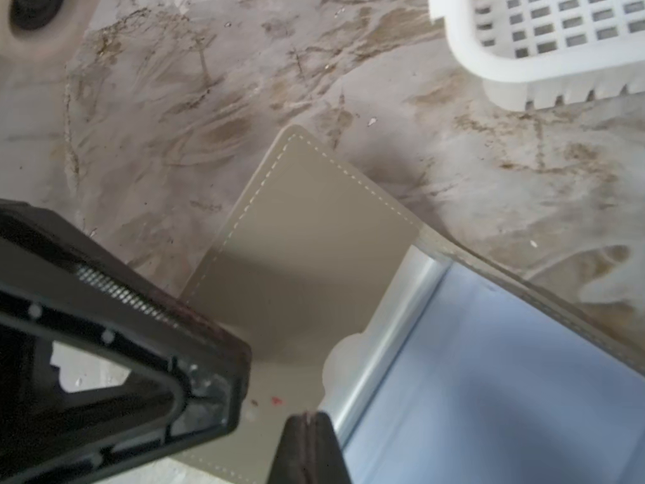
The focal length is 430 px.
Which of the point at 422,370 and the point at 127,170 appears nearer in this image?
the point at 422,370

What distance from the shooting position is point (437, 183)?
0.539 feet

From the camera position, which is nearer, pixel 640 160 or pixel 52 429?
pixel 52 429

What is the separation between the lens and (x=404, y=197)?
168 mm

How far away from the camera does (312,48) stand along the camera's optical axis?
0.197m

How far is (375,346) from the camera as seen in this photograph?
152 millimetres

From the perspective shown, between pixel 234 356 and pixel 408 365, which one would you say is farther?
pixel 408 365

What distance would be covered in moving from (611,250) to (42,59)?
6.96 inches

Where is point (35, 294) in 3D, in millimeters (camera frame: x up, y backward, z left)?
(-10, -87, 59)

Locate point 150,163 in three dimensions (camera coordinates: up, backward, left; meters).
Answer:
(0.039, -0.219, 0.091)

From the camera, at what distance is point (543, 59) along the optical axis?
11.9cm

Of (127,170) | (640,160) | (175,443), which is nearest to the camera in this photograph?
(175,443)

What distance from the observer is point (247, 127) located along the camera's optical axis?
202mm

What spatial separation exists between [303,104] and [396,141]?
4.8cm

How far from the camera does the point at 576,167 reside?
5.86 inches

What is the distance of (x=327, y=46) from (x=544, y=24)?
90mm

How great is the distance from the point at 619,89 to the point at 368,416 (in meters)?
0.132

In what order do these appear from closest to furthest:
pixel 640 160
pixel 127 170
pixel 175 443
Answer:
pixel 175 443 < pixel 640 160 < pixel 127 170

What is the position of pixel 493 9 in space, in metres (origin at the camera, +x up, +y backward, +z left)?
(0.088, -0.168, -0.069)

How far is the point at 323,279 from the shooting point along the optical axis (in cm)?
14.2

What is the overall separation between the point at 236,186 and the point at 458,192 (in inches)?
3.86

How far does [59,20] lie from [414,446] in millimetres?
156

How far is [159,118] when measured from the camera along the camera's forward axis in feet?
0.732
